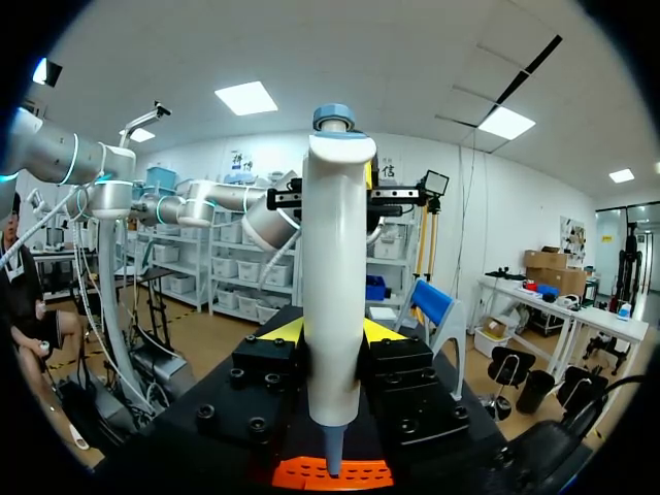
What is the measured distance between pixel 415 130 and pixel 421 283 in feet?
8.452

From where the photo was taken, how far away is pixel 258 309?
2.172 m

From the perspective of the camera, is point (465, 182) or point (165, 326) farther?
point (465, 182)

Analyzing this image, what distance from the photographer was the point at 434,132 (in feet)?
7.920

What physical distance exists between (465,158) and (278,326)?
3.167m

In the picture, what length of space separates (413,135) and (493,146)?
1.270m

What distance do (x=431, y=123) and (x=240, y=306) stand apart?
3.223 metres

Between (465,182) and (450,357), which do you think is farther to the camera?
(465,182)

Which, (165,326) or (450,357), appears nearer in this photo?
(165,326)

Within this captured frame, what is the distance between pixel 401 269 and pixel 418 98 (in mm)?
2022

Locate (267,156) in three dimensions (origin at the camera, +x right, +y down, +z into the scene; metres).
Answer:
(-0.960, -1.216, 2.853)

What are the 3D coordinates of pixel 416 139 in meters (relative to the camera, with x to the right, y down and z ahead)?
(1.135, -1.412, 2.650)

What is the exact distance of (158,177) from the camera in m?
2.670

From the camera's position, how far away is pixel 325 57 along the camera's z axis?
4.433 feet

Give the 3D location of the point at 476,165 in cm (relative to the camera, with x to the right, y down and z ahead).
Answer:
(209.5, -111.3, 256.6)

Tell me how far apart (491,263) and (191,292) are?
4.411 meters

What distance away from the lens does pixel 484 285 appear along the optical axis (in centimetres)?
215.1

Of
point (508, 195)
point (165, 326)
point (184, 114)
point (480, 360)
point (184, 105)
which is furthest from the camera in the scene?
point (508, 195)

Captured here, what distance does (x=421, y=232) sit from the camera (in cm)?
212.7

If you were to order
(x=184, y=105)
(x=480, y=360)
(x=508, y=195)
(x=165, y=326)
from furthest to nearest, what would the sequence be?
(x=508, y=195)
(x=184, y=105)
(x=480, y=360)
(x=165, y=326)

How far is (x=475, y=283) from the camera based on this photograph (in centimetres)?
257.2

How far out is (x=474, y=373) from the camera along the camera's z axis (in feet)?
4.688

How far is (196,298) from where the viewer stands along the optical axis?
249.1cm
